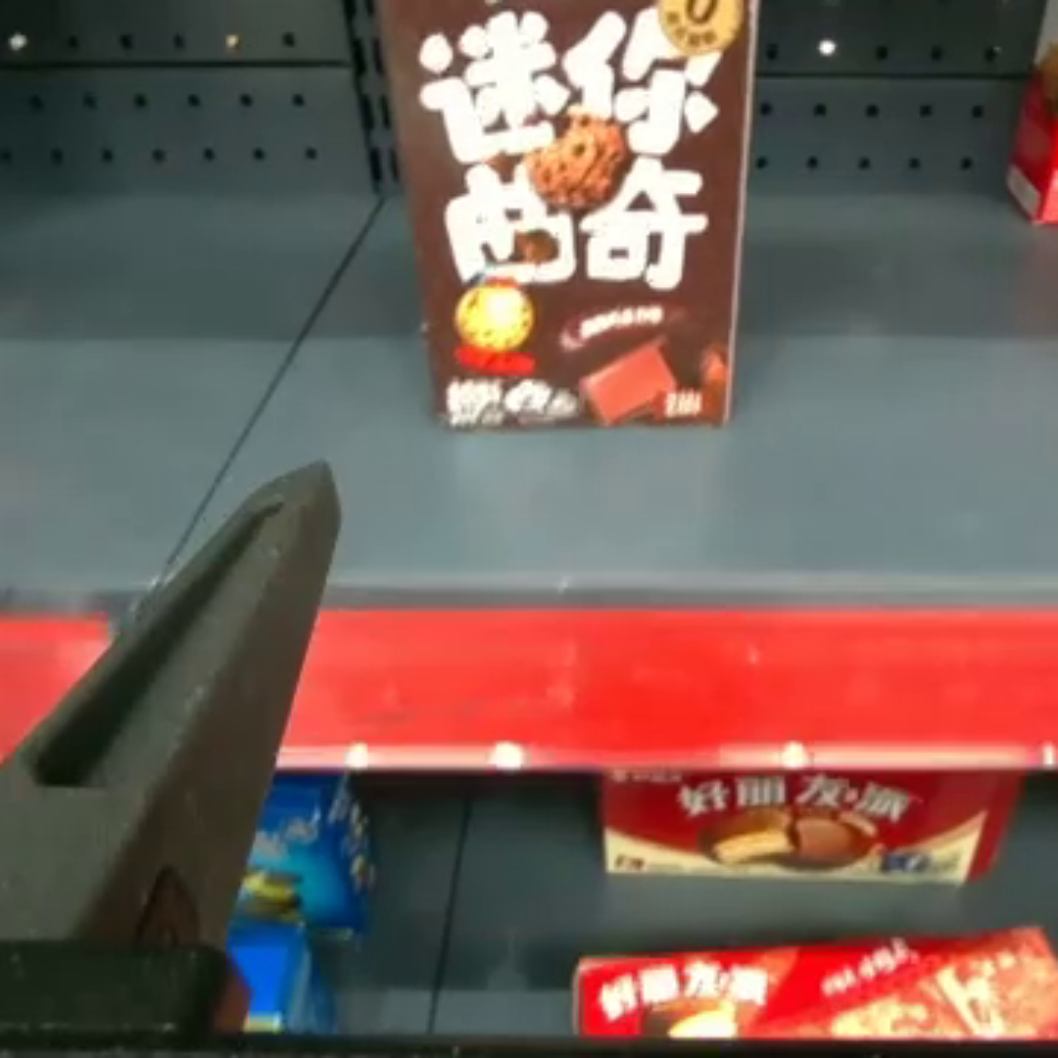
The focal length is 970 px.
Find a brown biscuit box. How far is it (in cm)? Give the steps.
Pixel: (568, 98)
Edge pixels: (409, 214), (742, 214)
Size in pixels = 742 - 409 = 333 px
Physical size ≈ 9.0 cm
Distance from the camera = focal length * physical size / size in pixels = 970 * 9.0 / 333 = 26.2 cm
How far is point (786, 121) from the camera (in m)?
0.469
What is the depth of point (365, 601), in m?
0.245
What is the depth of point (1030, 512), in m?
0.267
